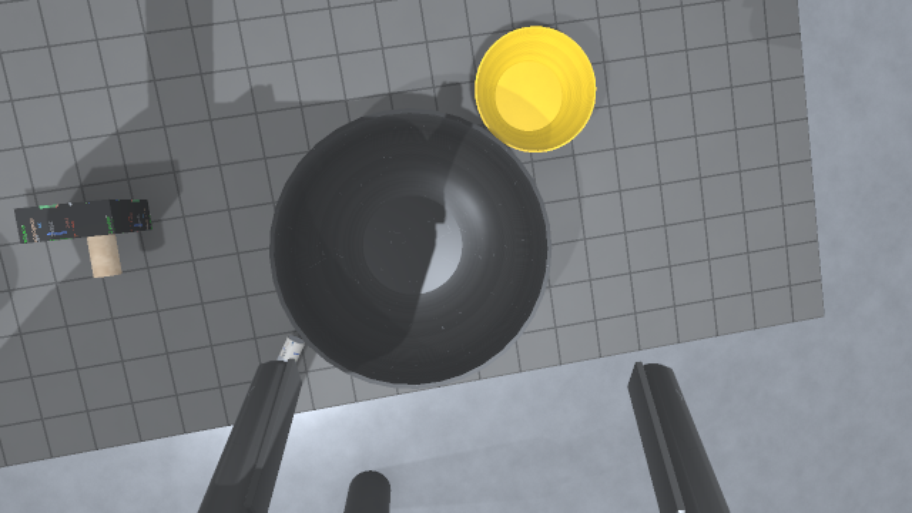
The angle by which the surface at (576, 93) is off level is 53°.
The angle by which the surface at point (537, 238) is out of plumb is 16°.
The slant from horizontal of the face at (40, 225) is 0°.
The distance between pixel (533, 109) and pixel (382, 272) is 17.5 centimetres.
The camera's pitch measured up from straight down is 7°.
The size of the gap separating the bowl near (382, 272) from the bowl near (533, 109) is 1.3 centimetres.
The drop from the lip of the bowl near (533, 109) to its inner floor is 2.5 centimetres.
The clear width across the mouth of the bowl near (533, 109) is 8.8 centimetres.
